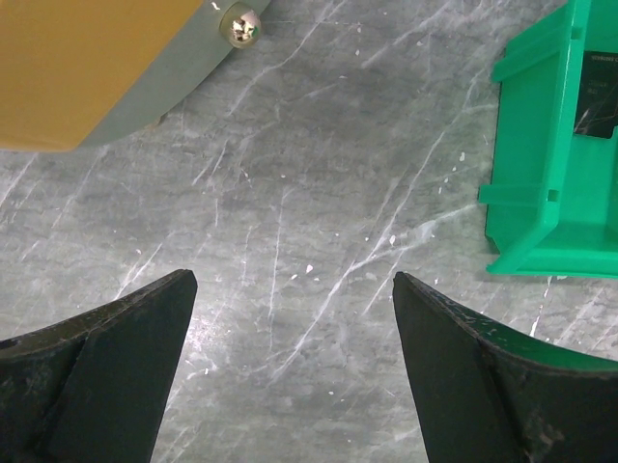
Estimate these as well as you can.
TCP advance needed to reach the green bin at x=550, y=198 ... 7.7 cm
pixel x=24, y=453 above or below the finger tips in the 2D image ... below
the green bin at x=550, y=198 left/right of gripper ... right
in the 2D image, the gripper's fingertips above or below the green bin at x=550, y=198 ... below
